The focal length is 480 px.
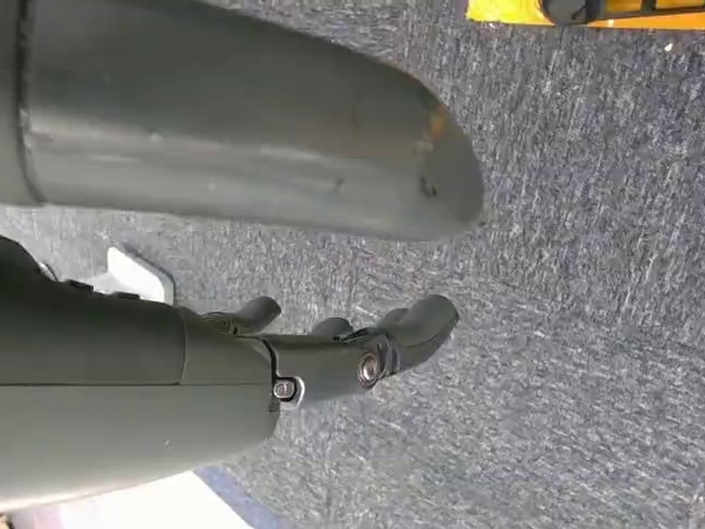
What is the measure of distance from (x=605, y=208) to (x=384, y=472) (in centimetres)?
46.2

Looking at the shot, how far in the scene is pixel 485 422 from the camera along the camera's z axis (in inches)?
22.63

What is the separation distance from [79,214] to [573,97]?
1.13 meters

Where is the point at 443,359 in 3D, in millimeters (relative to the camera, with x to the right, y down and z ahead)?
(110, 117, 591)

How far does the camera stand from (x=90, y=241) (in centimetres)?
114.0

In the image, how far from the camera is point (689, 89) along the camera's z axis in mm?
399

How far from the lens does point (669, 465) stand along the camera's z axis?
1.535 ft

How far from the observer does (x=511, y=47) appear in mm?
469

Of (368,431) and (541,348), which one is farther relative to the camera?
(368,431)

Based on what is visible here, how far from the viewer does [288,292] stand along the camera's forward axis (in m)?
0.74

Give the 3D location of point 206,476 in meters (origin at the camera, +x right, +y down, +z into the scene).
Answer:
(-0.320, 0.465, 1.019)

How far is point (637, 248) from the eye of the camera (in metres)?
0.45

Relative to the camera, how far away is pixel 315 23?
23.81 inches

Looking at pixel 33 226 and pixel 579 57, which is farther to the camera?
pixel 33 226

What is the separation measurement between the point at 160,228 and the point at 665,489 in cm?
87.3

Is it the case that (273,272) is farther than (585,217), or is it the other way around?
(273,272)

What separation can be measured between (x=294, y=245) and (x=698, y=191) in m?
0.48

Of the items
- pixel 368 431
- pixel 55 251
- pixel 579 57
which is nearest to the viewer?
pixel 579 57

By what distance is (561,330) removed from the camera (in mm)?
502

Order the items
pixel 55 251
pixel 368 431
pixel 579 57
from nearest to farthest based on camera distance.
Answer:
pixel 579 57 < pixel 368 431 < pixel 55 251

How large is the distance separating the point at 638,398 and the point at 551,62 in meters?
0.33

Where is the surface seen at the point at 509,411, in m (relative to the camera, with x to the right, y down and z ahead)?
(0.179, 0.168, 0.554)
